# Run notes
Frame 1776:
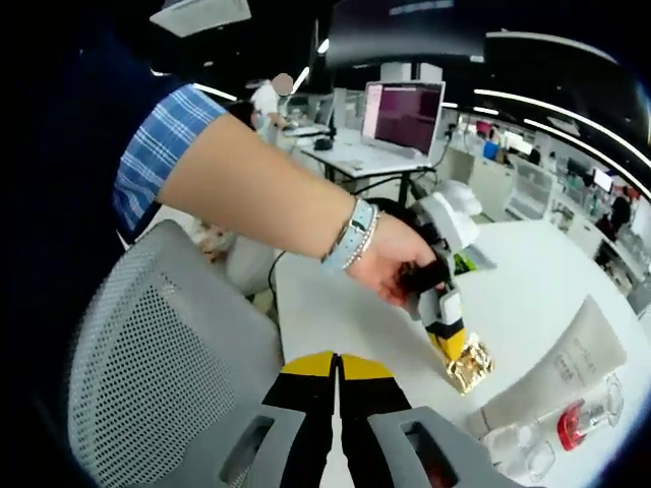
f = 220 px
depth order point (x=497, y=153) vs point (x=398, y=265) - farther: point (x=497, y=153)
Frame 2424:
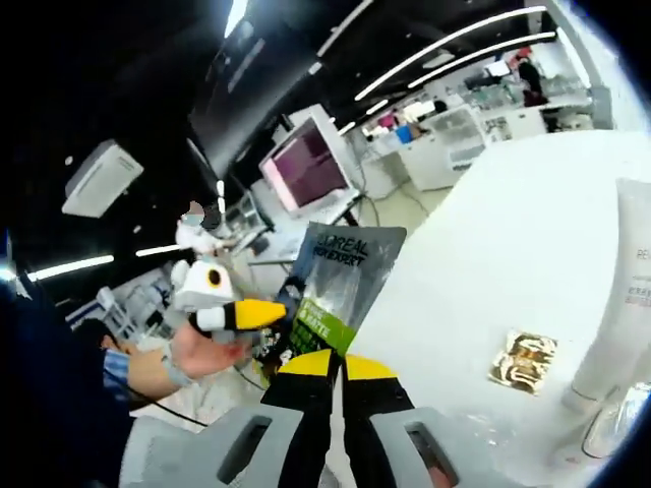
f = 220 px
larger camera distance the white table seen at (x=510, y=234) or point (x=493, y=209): point (x=493, y=209)
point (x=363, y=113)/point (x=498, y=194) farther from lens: point (x=363, y=113)
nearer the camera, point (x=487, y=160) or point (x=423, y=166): point (x=487, y=160)
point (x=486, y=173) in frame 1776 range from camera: 83.4 inches
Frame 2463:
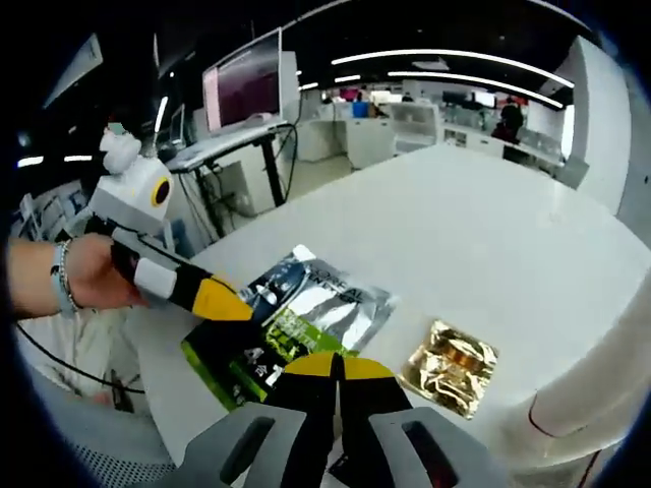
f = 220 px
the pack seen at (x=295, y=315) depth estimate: 6.5 inches
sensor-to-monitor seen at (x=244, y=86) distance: 14.6 inches
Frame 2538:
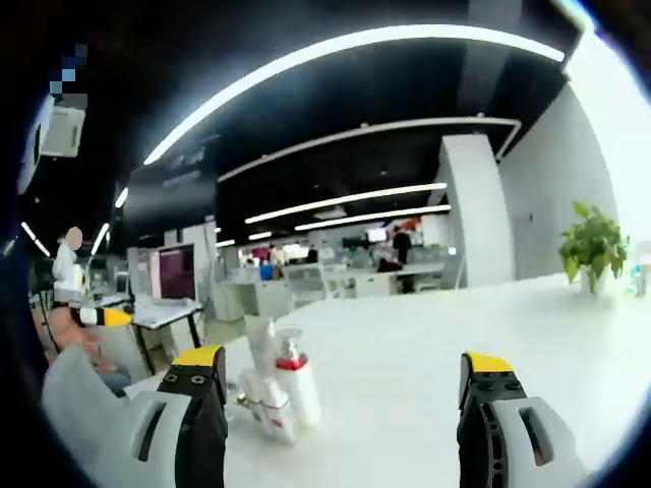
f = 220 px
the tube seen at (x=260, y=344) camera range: 10.8 inches
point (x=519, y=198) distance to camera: 101.6 inches
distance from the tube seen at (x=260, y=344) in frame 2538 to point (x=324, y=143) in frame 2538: 133.6 inches
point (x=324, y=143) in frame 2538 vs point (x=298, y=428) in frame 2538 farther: point (x=324, y=143) in frame 2538
